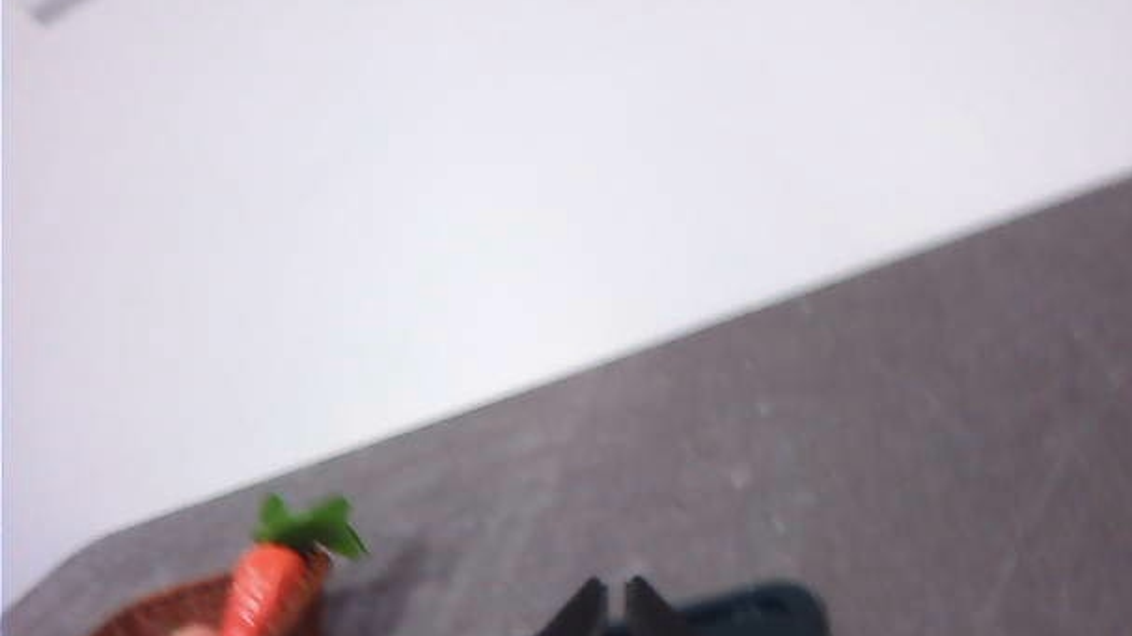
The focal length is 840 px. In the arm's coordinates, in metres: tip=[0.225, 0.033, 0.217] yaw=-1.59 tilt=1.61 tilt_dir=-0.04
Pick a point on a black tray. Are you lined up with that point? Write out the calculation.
Black tray: pixel (746, 635)
Where the gripper would land if lowered vertically: below the picture
Error right in the picture ≈ -0.013 m
Error up in the picture ≈ 0.232 m
Picture right, in the arm's axes = (cos(yaw), sin(yaw)) = (cos(-1.59), sin(-1.59)) = (-0.019, -1.000)
Picture up, in the arm's axes = (-sin(yaw), cos(yaw)) = (1.000, -0.019)
Move = error right × picture right + error up × picture up = -0.013 × (-0.019, -1.000) + 0.232 × (1.000, -0.019) = (0.232, 0.009) m
Target = tip + move = (0.225, 0.033) + (0.232, 0.009) = (0.457, 0.042) m
Distance to move = √(0.232² + 0.009²) = 0.232 m
Lined up (within 0.02 m)? 0.232 ≥ 0.02, so no
